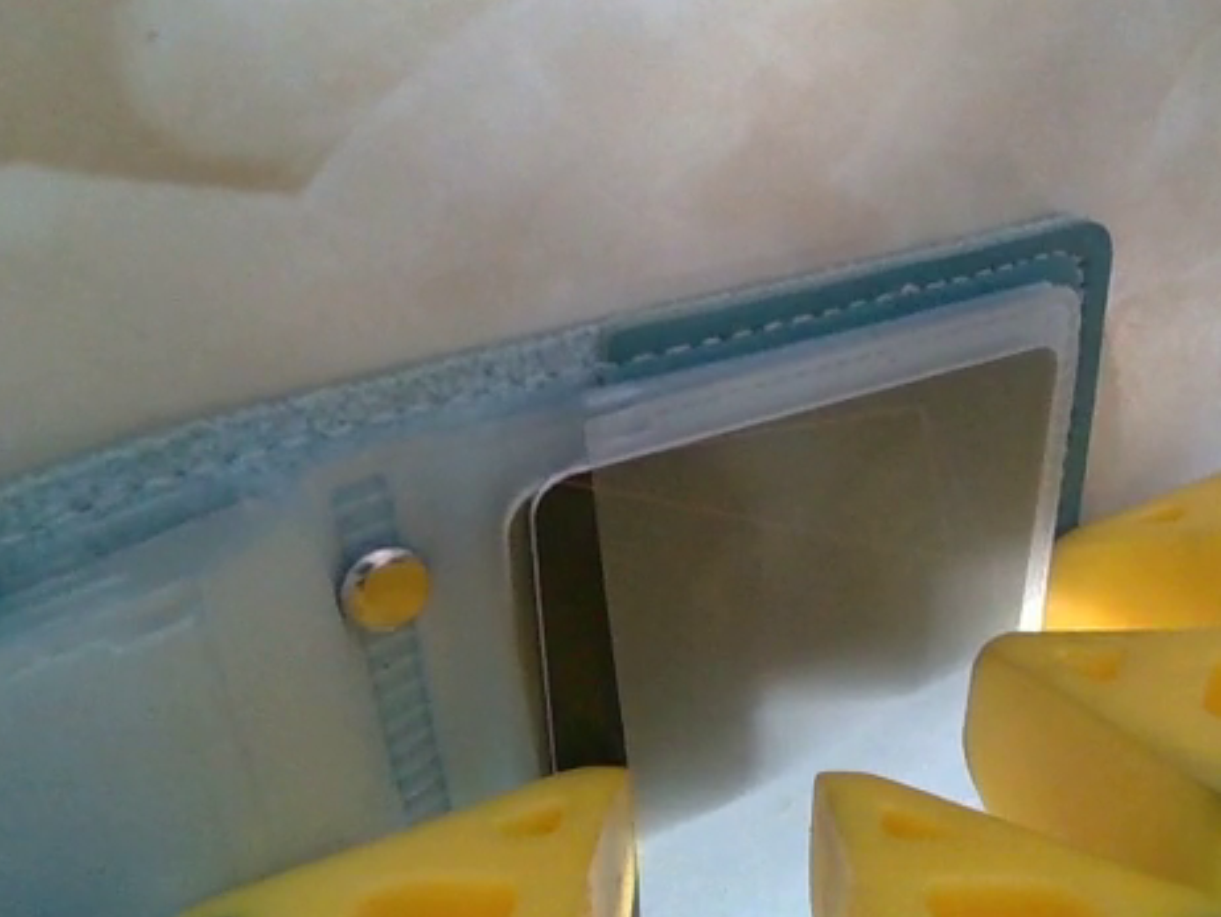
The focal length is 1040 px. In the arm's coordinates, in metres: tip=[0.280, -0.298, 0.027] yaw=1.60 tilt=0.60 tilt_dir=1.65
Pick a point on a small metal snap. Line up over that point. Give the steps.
Small metal snap: at (381, 582)
Going straight down, the gripper lands at: (667, 760)
Gap right in the picture ≈ -0.024 m
Gap up in the picture ≈ 0.028 m
Picture right, in the arm's axes = (cos(yaw), sin(yaw)) = (cos(1.60), sin(1.60)) = (-0.029, 1.000)
Picture up, in the arm's axes = (-sin(yaw), cos(yaw)) = (-1.000, -0.029)
Move = gap right × picture right + gap up × picture up = -0.024 × (-0.029, 1.000) + 0.028 × (-1.000, -0.029) = (-0.027, -0.025) m
Target = tip + move = (0.280, -0.298) + (-0.027, -0.025) = (0.253, -0.323) m
Distance to move = √((-0.027)² + (-0.025)²) = 0.037 m
Lined up to begin with (within 0.02 m)? 0.037 ≥ 0.02, so no
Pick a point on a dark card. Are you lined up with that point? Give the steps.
Dark card: at (810, 511)
Going straight down, the gripper lands at: (667, 760)
Gap right in the picture ≈ 0.016 m
Gap up in the picture ≈ 0.023 m
Picture right, in the arm's axes = (cos(yaw), sin(yaw)) = (cos(1.60), sin(1.60)) = (-0.029, 1.000)
Picture up, in the arm's axes = (-sin(yaw), cos(yaw)) = (-1.000, -0.029)
Move = gap right × picture right + gap up × picture up = 0.016 × (-0.029, 1.000) + 0.023 × (-1.000, -0.029) = (-0.023, 0.015) m
Target = tip + move = (0.280, -0.298) + (-0.023, 0.015) = (0.257, -0.283) m
Distance to move = √((-0.023)² + 0.015²) = 0.027 m
Lined up (within 0.02 m)? 0.027 ≥ 0.02, so no
